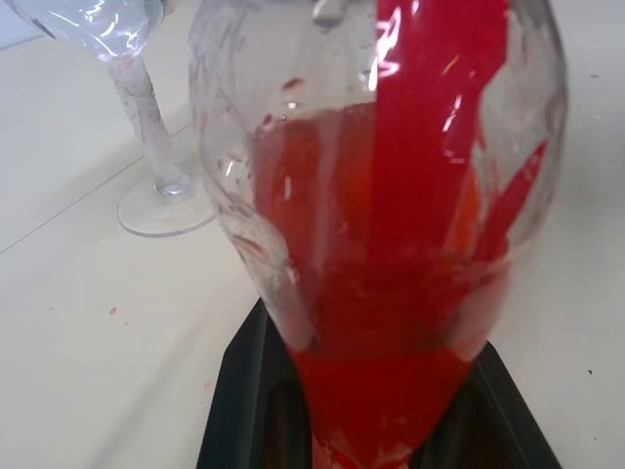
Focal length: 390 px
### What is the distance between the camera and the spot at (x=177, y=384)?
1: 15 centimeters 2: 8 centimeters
1

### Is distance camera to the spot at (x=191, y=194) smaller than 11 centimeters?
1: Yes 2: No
2

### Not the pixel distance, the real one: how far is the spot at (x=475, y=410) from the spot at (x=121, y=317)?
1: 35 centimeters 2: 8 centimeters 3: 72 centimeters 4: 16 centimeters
4

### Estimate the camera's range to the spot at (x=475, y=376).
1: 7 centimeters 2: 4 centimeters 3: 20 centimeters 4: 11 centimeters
1

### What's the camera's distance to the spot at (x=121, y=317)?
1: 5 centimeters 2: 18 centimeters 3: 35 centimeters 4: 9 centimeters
2

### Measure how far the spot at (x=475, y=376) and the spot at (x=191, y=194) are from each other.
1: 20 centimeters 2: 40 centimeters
1

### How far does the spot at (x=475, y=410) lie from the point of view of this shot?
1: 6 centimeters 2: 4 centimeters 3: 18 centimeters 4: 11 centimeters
1

